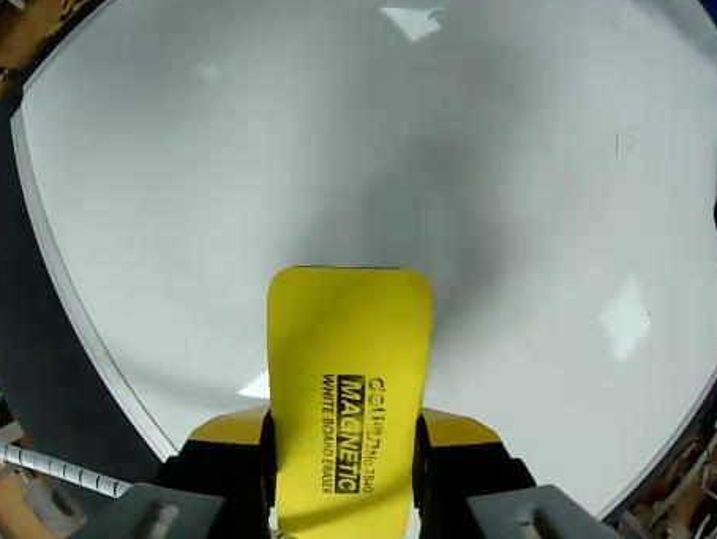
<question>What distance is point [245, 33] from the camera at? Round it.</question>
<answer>15 centimetres</answer>
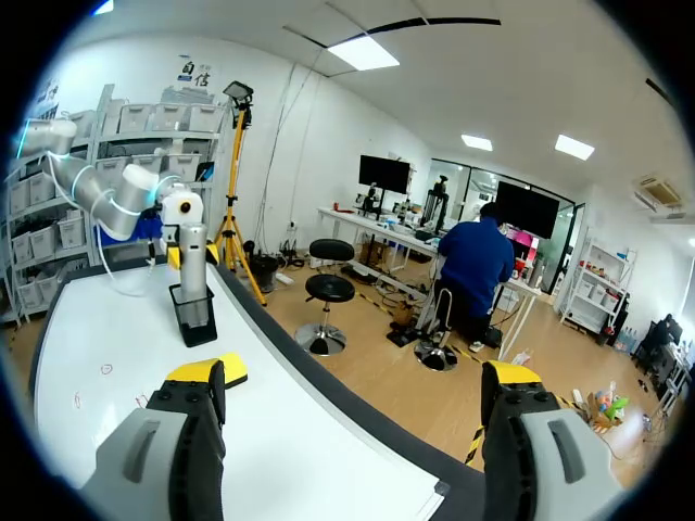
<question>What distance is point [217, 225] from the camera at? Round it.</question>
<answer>218 centimetres</answer>
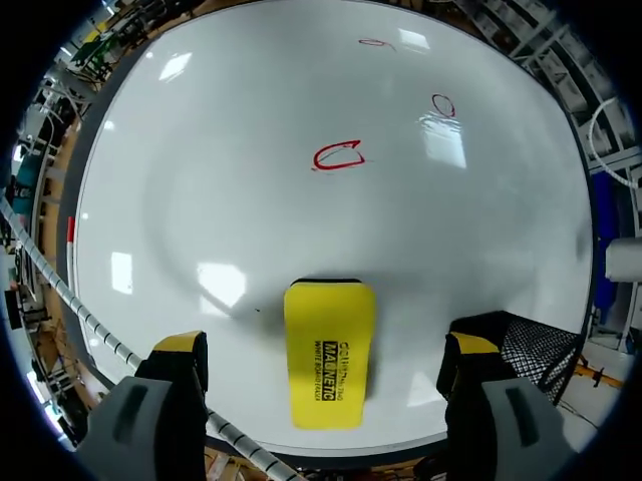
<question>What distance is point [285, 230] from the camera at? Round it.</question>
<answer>14 centimetres</answer>
